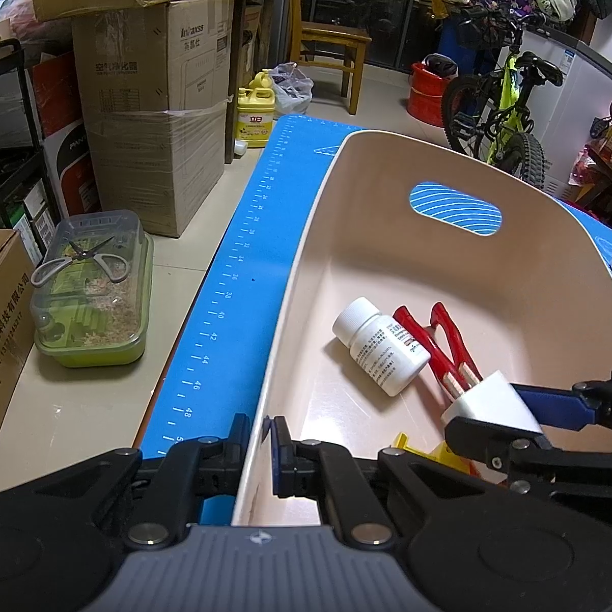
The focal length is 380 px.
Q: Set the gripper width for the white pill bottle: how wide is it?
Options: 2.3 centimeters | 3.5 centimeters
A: 3.5 centimeters
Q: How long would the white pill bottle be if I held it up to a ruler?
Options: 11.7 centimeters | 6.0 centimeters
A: 6.0 centimeters
